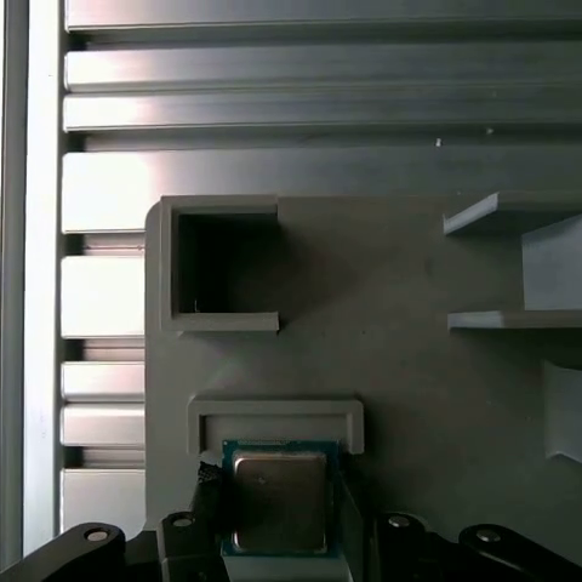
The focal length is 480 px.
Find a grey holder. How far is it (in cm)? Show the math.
Location: (566, 235)
Edge pixels: (530, 195), (532, 328)
Size in the image = sqrt((532 - 530)^2 + (328 - 195)^2) = 133 px
Real size: about 3.7 cm
Depth = focal length * real size / size in the image = 480 * 3.7 / 133 = 13.4 cm
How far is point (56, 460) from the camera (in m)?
0.179
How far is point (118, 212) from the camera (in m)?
0.181
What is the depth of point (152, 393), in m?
0.171
